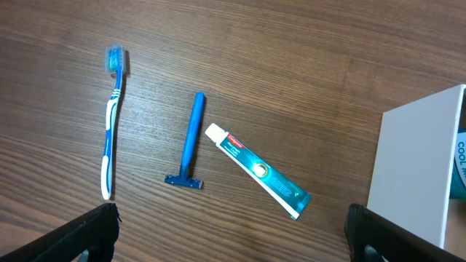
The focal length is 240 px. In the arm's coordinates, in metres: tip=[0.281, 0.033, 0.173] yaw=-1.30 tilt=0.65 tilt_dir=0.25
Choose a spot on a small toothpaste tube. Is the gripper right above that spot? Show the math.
Small toothpaste tube: pixel (292, 196)
Going straight down, the gripper lands at: (229, 190)
Error right in the image ≈ 0.072 m
Error up in the image ≈ -0.006 m
Image right, in the arm's axes = (cos(yaw), sin(yaw)) = (cos(-1.30), sin(-1.30)) = (0.267, -0.964)
Image up, in the arm's axes = (-sin(yaw), cos(yaw)) = (0.964, 0.267)
Move = error right · image right + error up · image up = 0.072 · (0.267, -0.964) + (-0.006) · (0.964, 0.267) = (0.013, -0.071) m
Goal = tip + move = (0.281, 0.033) + (0.013, -0.071) = (0.294, -0.038) m
Distance to move = √(0.013² + (-0.071)²) = 0.072 m
Lined up (within 0.02 m)? 0.072 ≥ 0.02, so no
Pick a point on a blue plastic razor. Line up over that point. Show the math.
Blue plastic razor: pixel (182, 179)
Going straight down, the gripper lands at: (229, 190)
Error right in the image ≈ -0.054 m
Error up in the image ≈ 0.013 m
Image right, in the arm's axes = (cos(yaw), sin(yaw)) = (cos(-1.30), sin(-1.30)) = (0.267, -0.964)
Image up, in the arm's axes = (-sin(yaw), cos(yaw)) = (0.964, 0.267)
Move = error right · image right + error up · image up = -0.054 · (0.267, -0.964) + 0.013 · (0.964, 0.267) = (-0.002, 0.056) m
Goal = tip + move = (0.281, 0.033) + (-0.002, 0.056) = (0.279, 0.089) m
Distance to move = √((-0.002)² + 0.056²) = 0.056 m
Lined up before the move (within 0.02 m)? 0.056 ≥ 0.02, so no
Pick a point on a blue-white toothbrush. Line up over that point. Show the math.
Blue-white toothbrush: pixel (113, 61)
Going straight down, the gripper lands at: (229, 190)
Error right in the image ≈ -0.145 m
Error up in the image ≈ 0.155 m
Image right, in the arm's axes = (cos(yaw), sin(yaw)) = (cos(-1.30), sin(-1.30)) = (0.267, -0.964)
Image up, in the arm's axes = (-sin(yaw), cos(yaw)) = (0.964, 0.267)
Move = error right · image right + error up · image up = -0.145 · (0.267, -0.964) + 0.155 · (0.964, 0.267) = (0.111, 0.181) m
Goal = tip + move = (0.281, 0.033) + (0.111, 0.181) = (0.392, 0.214) m
Distance to move = √(0.111² + 0.181²) = 0.212 m
Lined up before the move (within 0.02 m)? 0.212 ≥ 0.02, so no
